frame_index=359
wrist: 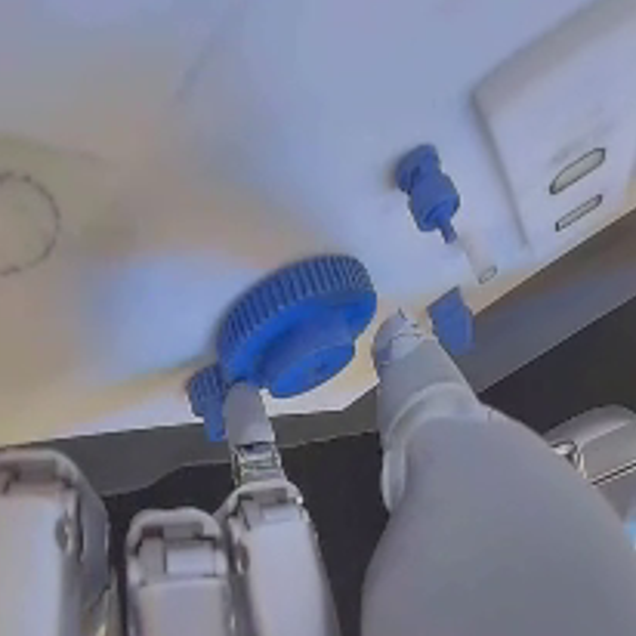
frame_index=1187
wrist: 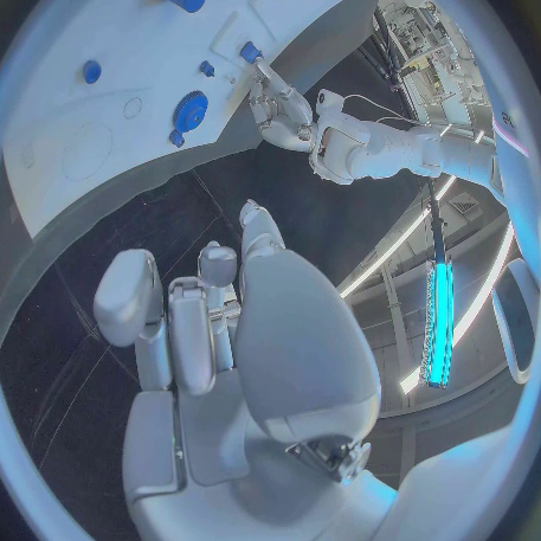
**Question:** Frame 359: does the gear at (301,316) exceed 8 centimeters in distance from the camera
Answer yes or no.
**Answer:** yes

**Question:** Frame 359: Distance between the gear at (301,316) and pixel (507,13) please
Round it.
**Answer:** 9 centimeters

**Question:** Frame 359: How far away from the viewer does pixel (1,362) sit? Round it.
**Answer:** 10 centimeters

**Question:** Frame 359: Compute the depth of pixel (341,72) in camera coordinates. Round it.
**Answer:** 9 centimeters

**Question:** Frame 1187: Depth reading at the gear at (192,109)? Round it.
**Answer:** 17 centimeters

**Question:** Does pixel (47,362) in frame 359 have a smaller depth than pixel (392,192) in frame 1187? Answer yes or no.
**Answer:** yes

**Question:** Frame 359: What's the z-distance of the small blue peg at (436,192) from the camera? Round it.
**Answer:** 11 centimeters

